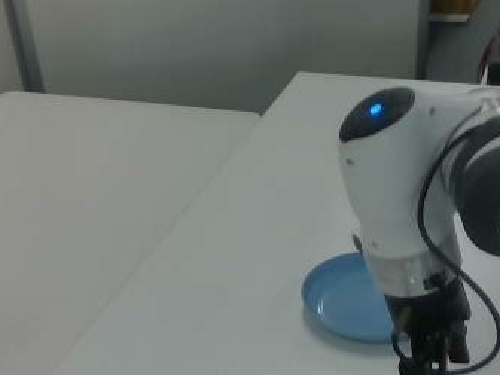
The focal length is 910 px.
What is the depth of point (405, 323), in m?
0.889
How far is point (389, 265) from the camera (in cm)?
83.5
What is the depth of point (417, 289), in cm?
84.5
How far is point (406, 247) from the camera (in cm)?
81.6
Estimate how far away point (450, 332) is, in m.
0.943
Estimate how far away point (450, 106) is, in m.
0.774
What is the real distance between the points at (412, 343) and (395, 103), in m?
0.250
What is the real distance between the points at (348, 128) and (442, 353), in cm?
26.2
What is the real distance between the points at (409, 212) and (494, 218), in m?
0.095
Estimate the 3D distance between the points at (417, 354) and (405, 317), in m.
0.040
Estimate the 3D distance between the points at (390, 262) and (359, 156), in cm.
11.2
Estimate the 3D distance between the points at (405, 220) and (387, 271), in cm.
6.1
